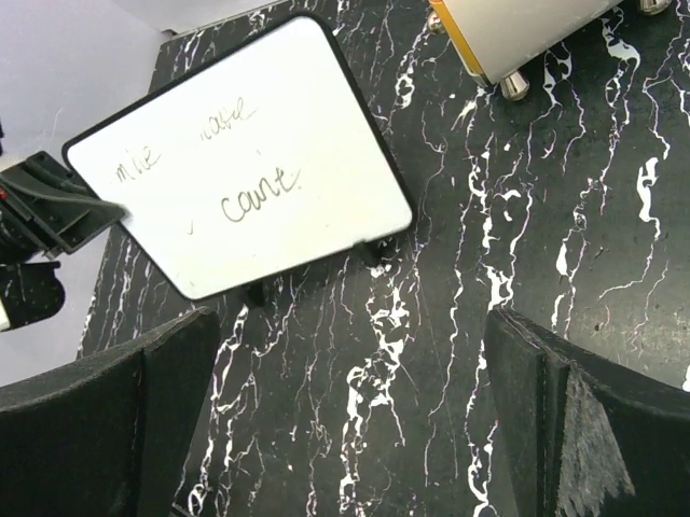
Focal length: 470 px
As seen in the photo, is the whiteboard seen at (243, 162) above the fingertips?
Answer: Yes.
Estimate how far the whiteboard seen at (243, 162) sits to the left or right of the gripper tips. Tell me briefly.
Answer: Probably 0.109 m left.
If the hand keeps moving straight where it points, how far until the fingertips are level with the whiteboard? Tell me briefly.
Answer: Roughly 0.266 m.
